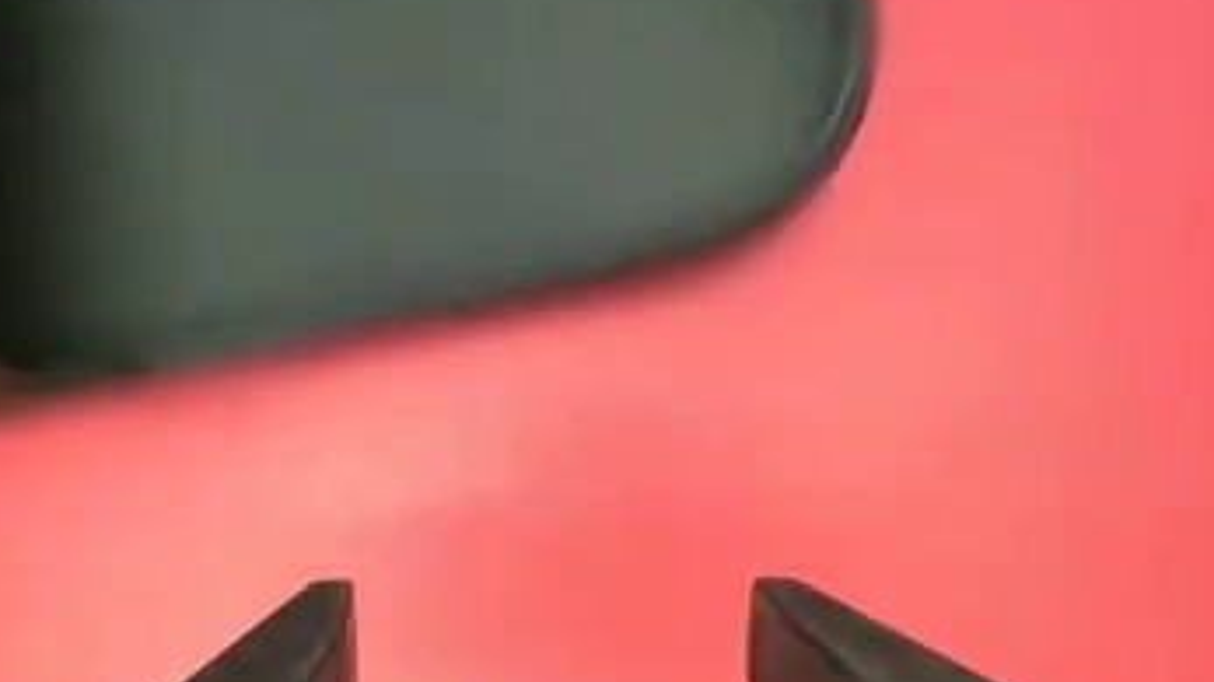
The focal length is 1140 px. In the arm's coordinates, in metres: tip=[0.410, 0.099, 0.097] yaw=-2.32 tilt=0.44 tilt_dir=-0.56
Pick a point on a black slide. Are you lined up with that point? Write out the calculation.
Black slide: pixel (134, 113)
Spot straight below the gripper: (562, 571)
Offset right in the picture: about -0.071 m
Offset up in the picture: about 0.076 m
Picture right, in the arm's axes = (cos(yaw), sin(yaw)) = (cos(-2.32), sin(-2.32)) = (-0.681, -0.732)
Picture up, in the arm's axes = (-sin(yaw), cos(yaw)) = (0.732, -0.681)
Move = offset right * picture right + offset up * picture up = -0.071 * (-0.681, -0.732) + 0.076 * (0.732, -0.681) = (0.104, 0.000) m
Goal = tip + move = (0.410, 0.099) + (0.104, 0.000) = (0.514, 0.099) m
Distance to move = sqrt(0.104^2 + 0.000^2) = 0.104 m
Lined up (within 0.02 m)? 0.104 >= 0.02, so no
